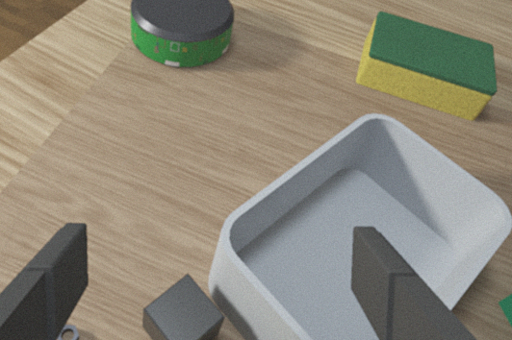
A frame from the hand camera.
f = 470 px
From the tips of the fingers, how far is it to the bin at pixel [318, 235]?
The fingertips are 14.5 centimetres from the bin at pixel [318, 235].
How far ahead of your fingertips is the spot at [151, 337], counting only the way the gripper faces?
Looks like 6.8 centimetres.
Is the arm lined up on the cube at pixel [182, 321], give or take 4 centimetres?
No
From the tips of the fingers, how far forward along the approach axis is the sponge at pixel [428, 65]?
That'd be 21.1 centimetres.
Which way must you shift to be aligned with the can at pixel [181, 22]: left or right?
Left for the can at pixel [181, 22].
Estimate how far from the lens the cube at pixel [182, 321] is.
Roughly 22.1 centimetres.
